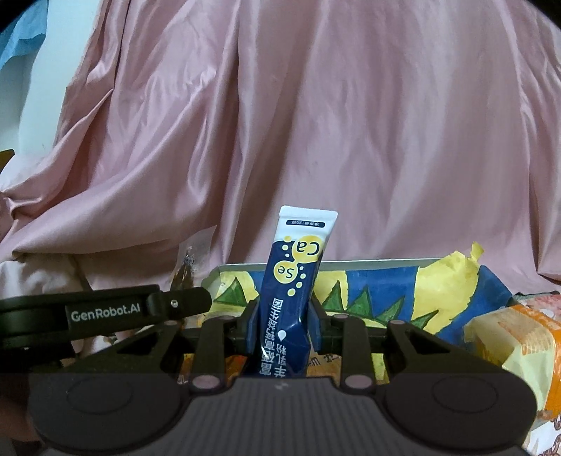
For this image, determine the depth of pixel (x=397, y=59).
approximately 286 mm
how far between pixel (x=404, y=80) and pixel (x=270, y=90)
approximately 196 mm
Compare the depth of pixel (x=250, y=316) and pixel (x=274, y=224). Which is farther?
pixel (x=274, y=224)
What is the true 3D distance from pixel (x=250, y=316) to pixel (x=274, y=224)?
approximately 314 mm
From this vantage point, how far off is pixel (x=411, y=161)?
approximately 329 mm
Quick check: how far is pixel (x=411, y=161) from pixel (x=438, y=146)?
approximately 49 mm
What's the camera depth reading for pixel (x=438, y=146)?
approximately 307 mm
